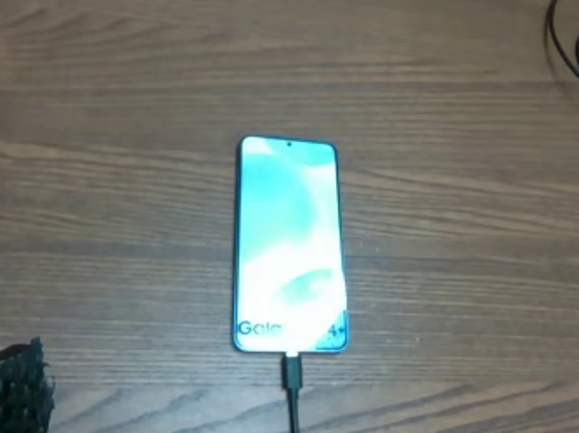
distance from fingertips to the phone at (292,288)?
28.5 cm
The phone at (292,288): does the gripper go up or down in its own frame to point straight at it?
down
